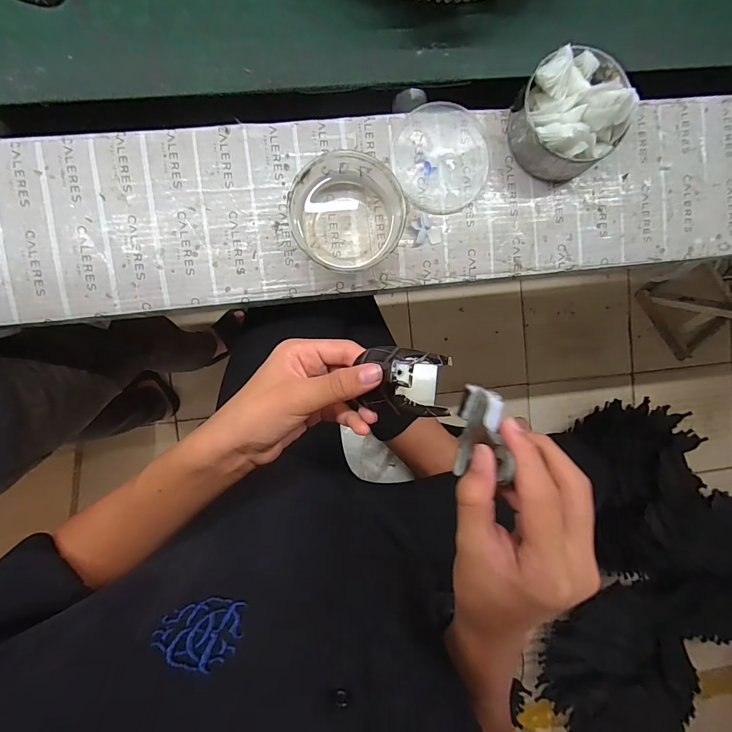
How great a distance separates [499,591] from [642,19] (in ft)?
2.279

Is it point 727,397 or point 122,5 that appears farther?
point 727,397

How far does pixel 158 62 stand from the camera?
17.38 inches

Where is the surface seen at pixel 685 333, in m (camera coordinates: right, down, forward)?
(1.137, -0.115, 1.364)

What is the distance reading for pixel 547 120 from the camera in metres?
0.404

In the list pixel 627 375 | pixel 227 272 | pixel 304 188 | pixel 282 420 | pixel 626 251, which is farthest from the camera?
pixel 627 375

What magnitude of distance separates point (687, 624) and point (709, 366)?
971mm

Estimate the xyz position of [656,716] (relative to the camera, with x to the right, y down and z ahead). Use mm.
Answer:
(1050, 1269, 1389)

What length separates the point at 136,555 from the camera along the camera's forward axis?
294 mm

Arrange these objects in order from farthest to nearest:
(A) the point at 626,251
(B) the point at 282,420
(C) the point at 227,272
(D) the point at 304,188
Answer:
1. (A) the point at 626,251
2. (C) the point at 227,272
3. (D) the point at 304,188
4. (B) the point at 282,420

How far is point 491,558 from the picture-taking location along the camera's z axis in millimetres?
221

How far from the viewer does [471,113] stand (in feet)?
1.487

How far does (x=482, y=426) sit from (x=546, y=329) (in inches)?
50.27

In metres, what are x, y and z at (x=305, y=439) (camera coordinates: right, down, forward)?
(-0.088, 0.106, 0.554)

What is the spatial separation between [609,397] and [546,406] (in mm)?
230

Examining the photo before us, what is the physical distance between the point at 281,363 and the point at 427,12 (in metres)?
0.479

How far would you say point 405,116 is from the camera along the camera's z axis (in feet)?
1.464

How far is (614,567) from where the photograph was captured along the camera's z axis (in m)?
1.311

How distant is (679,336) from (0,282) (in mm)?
1807

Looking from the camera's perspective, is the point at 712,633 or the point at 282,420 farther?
the point at 712,633

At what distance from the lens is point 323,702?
182 millimetres

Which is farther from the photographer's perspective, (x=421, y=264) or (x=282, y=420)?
(x=421, y=264)

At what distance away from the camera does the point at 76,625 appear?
0.195m
